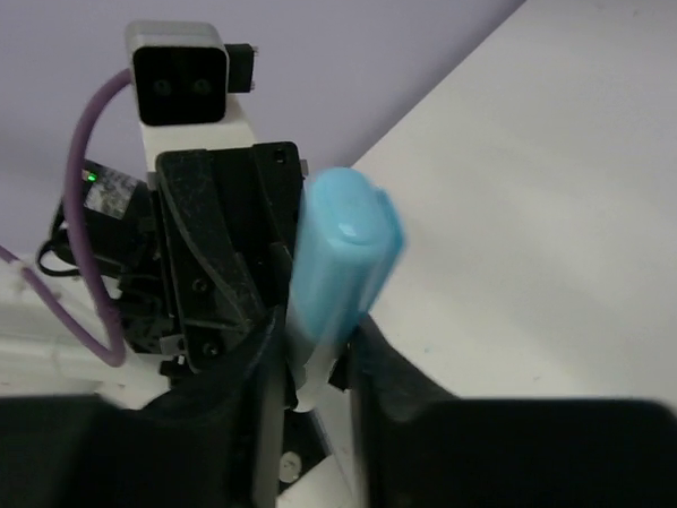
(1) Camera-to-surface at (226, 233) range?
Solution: 0.189 meters, roughly.
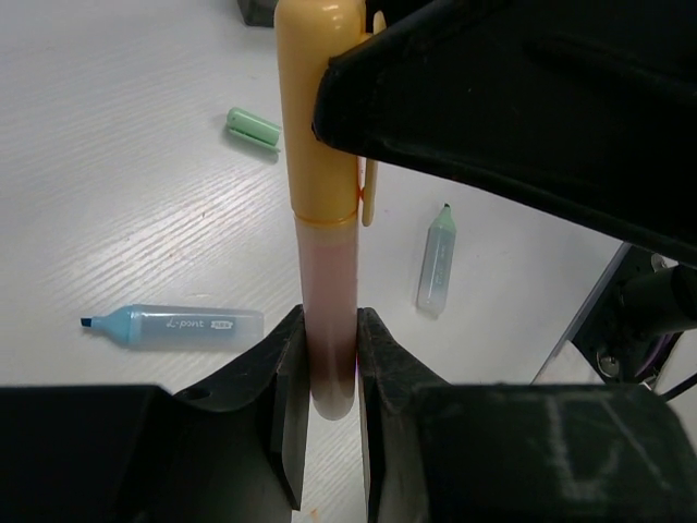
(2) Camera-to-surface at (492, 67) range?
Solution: 0.066 meters, roughly.
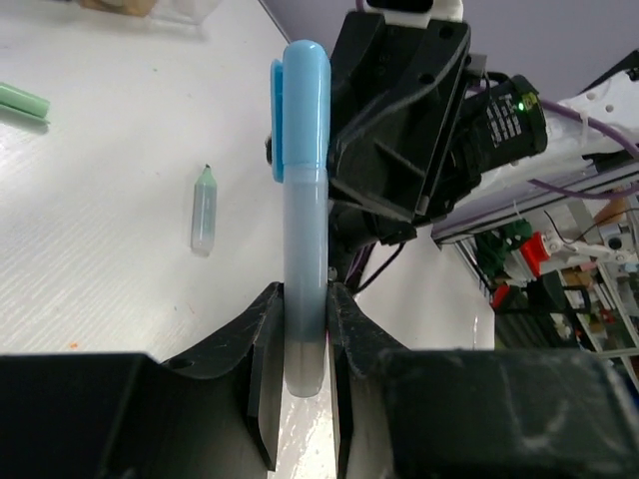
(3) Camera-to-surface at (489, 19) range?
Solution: 0.616 meters, roughly.
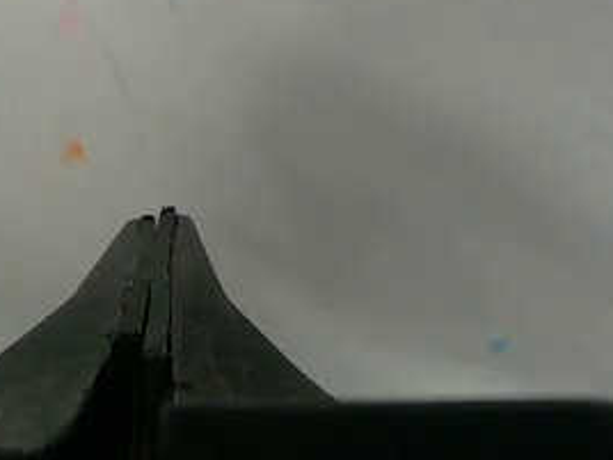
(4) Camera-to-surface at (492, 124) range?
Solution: 0.165 meters, roughly.
